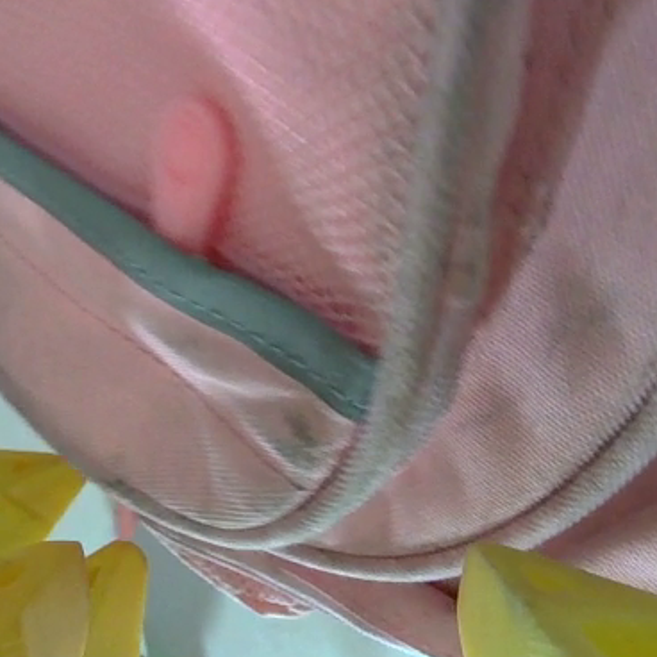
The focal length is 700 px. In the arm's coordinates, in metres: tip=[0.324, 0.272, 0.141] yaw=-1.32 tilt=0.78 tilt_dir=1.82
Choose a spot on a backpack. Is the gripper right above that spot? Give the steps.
Backpack: at (309, 343)
Going straight down, the gripper lands at: (437, 452)
Error right in the image ≈ -0.015 m
Error up in the image ≈ 0.022 m
Image right, in the arm's axes = (cos(yaw), sin(yaw)) = (cos(-1.32), sin(-1.32)) = (0.248, -0.969)
Image up, in the arm's axes = (-sin(yaw), cos(yaw)) = (0.969, 0.248)
Move = error right × image right + error up × image up = -0.015 × (0.248, -0.969) + 0.022 × (0.969, 0.248) = (0.018, 0.020) m
Goal = tip + move = (0.324, 0.272) + (0.018, 0.020) = (0.342, 0.292) m
Length of the move = √(0.018² + 0.020²) = 0.027 m
Lined up (within 0.02 m)? 0.027 ≥ 0.02, so no
